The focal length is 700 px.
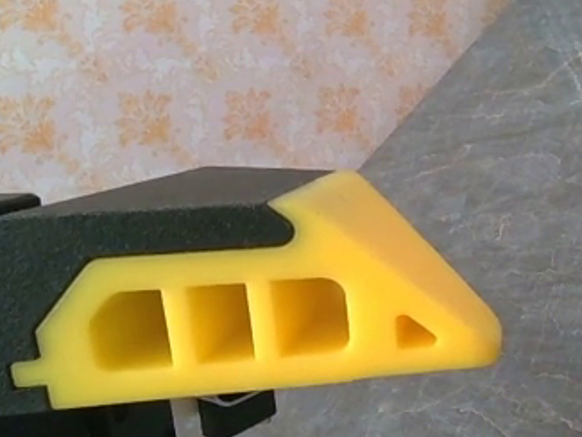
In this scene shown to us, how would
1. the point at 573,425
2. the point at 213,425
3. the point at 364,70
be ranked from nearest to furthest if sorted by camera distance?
the point at 213,425 → the point at 573,425 → the point at 364,70

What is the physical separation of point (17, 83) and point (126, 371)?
55.9 centimetres

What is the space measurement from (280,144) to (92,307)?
24.15 inches

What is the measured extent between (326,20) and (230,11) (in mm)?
96

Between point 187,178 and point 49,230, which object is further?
point 187,178

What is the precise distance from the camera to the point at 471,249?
18.49 inches

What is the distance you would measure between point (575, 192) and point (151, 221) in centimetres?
40.4

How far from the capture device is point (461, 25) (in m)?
0.753

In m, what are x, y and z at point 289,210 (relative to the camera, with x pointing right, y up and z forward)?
(0.000, 0.001, 0.089)

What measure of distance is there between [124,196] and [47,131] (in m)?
0.551

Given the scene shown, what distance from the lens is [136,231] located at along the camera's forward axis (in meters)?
0.089

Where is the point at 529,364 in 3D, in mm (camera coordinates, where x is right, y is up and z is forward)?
(130, -80, 366)

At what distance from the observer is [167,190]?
0.102 m

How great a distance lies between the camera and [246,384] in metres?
0.092

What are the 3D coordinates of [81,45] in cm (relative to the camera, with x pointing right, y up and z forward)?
(-16.8, 13.9, 61.4)

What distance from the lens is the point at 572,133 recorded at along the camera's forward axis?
485 mm

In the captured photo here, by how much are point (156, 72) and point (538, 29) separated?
340 millimetres

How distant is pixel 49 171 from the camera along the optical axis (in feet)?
2.039

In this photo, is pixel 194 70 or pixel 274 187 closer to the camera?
pixel 274 187

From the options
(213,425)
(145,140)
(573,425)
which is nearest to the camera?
(213,425)

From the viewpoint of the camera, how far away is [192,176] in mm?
115

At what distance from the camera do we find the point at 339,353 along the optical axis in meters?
0.092
